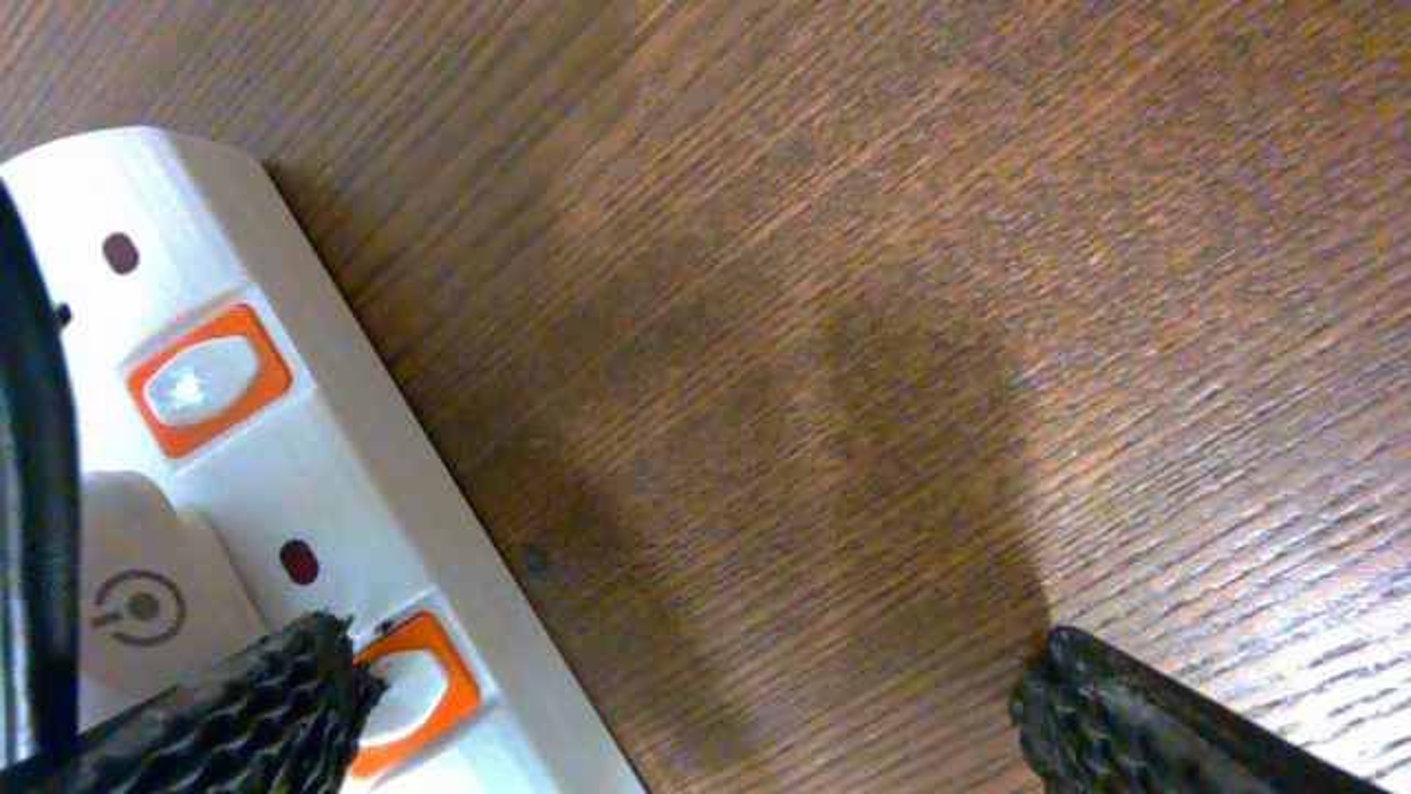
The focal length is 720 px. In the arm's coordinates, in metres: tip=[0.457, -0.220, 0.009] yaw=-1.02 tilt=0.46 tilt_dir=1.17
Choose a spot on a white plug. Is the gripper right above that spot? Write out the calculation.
White plug: at (122, 585)
Going straight down, the gripper lands at: (731, 609)
Error right in the picture ≈ -0.060 m
Error up in the picture ≈ 0.013 m
Picture right, in the arm's axes = (cos(yaw), sin(yaw)) = (cos(-1.02), sin(-1.02)) = (0.523, -0.852)
Picture up, in the arm's axes = (-sin(yaw), cos(yaw)) = (0.852, 0.523)
Move = error right × picture right + error up × picture up = -0.060 × (0.523, -0.852) + 0.013 × (0.852, 0.523) = (-0.020, 0.058) m
Target = tip + move = (0.457, -0.220) + (-0.020, 0.058) = (0.437, -0.162) m
Distance to move = √((-0.020)² + 0.058²) = 0.061 m
Lined up (within 0.02 m)? 0.061 ≥ 0.02, so no
